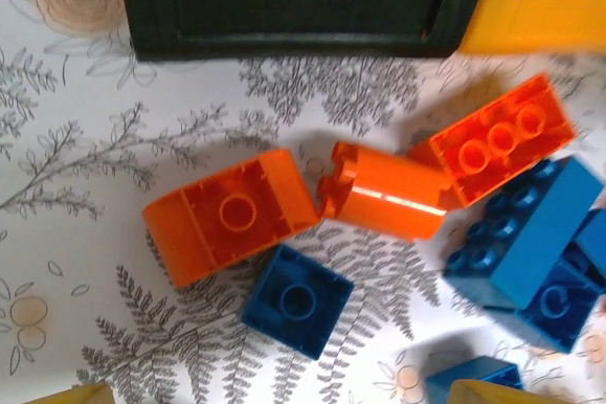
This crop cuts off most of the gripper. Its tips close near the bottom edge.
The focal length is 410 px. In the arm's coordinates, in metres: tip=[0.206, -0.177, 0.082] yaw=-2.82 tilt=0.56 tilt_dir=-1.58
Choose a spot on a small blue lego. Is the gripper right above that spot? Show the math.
Small blue lego: at (297, 301)
Going straight down, the gripper lands at: (245, 349)
Error right in the picture ≈ 0.018 m
Error up in the picture ≈ 0.020 m
Picture right, in the arm's axes = (cos(yaw), sin(yaw)) = (cos(-2.82), sin(-2.82)) = (-0.949, -0.316)
Picture up, in the arm's axes = (-sin(yaw), cos(yaw)) = (0.316, -0.949)
Move = error right × picture right + error up × picture up = 0.018 × (-0.949, -0.316) + 0.020 × (0.316, -0.949) = (-0.011, -0.025) m
New position = tip + move = (0.206, -0.177) + (-0.011, -0.025) = (0.195, -0.202) m
Length of the move = √((-0.011)² + (-0.025)²) = 0.027 m
Lined up (within 0.02 m)? 0.027 ≥ 0.02, so no
